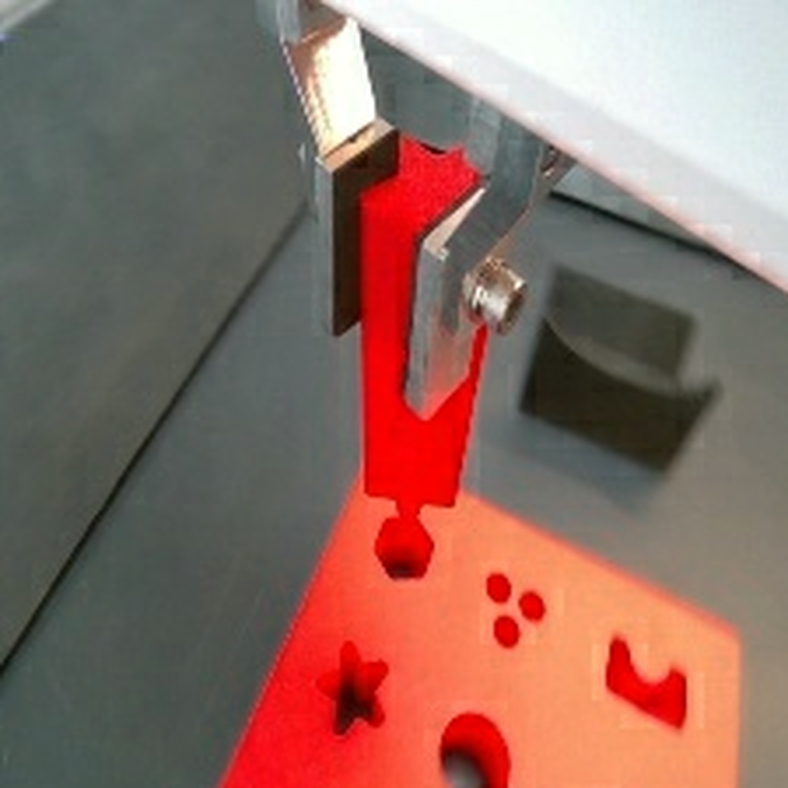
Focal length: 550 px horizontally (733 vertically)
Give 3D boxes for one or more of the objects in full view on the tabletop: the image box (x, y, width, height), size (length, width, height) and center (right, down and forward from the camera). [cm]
- dark gray curved block: [522, 270, 196, 199], [11.7, 11.4, 6.4], [17.7, -1.6, 45.1] cm

